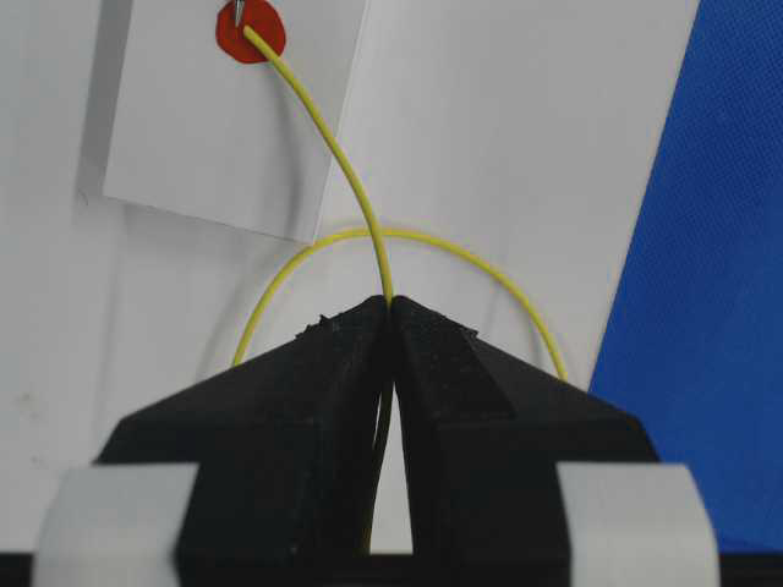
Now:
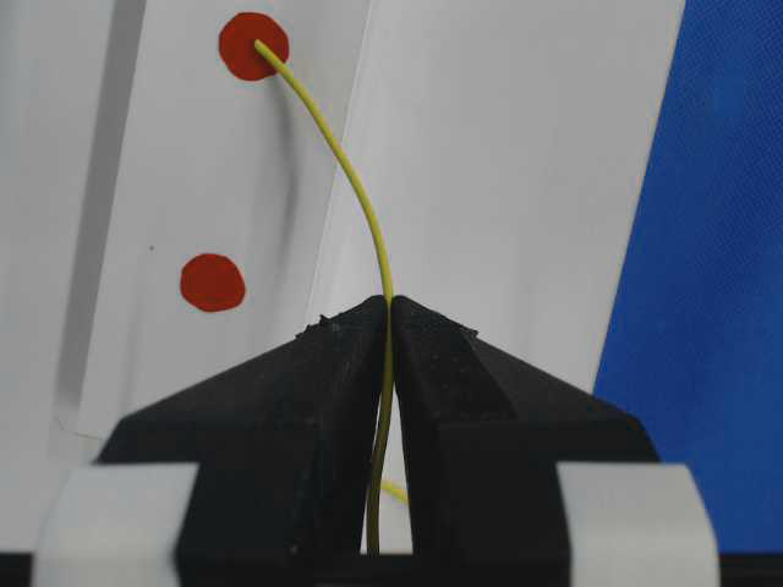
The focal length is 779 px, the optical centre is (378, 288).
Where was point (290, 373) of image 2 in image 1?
on the gripper
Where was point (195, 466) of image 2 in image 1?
on the gripper
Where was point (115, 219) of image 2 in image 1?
out of view
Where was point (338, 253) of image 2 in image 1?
[382, 20]
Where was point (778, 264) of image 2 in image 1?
out of view
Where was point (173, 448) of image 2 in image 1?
on the gripper
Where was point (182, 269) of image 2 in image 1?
[219, 14]
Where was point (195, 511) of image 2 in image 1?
on the gripper
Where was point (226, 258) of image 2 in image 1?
[267, 3]
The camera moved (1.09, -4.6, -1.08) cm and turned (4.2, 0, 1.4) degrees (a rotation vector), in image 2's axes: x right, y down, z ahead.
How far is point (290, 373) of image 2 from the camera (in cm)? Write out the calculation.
Match in image 1: it moves with the camera, so can't triangulate
Depth ≈ 9.7 cm
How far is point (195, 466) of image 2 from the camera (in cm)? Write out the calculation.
Match in image 1: it moves with the camera, so can't triangulate
Depth ≈ 7.1 cm
